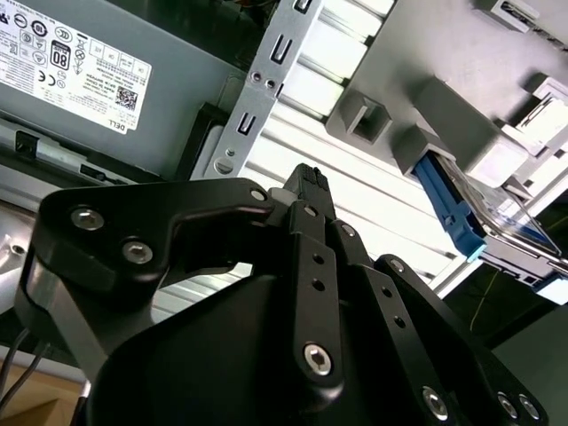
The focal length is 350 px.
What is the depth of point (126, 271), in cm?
6.8
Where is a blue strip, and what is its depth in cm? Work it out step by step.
Location: (453, 213)
Edge pixels: (437, 215), (462, 200)
Span in the image = sqrt((462 - 437)**2 + (215 - 200)**2) = 29 px
Actual span ~ 2.1 cm
Distance from the camera = focal length * actual span / span in the image = 350 * 2.1 / 29 = 25.3 cm
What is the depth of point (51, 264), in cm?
7.0
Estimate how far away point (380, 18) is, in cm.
29.5
